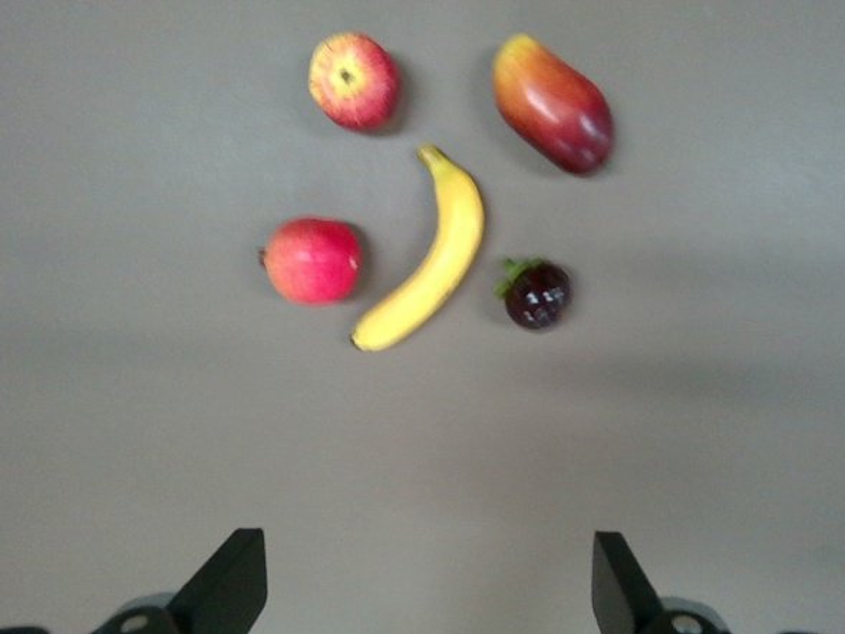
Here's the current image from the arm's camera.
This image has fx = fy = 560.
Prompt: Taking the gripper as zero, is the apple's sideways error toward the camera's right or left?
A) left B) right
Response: A

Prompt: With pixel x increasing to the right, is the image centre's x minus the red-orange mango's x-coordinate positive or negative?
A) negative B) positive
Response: A

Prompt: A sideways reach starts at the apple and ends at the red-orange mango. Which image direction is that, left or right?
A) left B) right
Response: B

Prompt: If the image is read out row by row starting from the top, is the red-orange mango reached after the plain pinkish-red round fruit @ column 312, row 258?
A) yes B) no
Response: B

